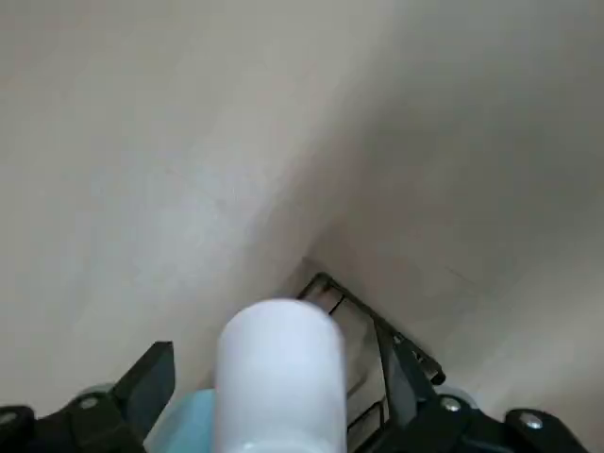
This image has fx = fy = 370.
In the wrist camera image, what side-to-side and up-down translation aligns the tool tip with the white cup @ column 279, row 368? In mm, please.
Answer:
left by 2 millimetres, down by 6 millimetres
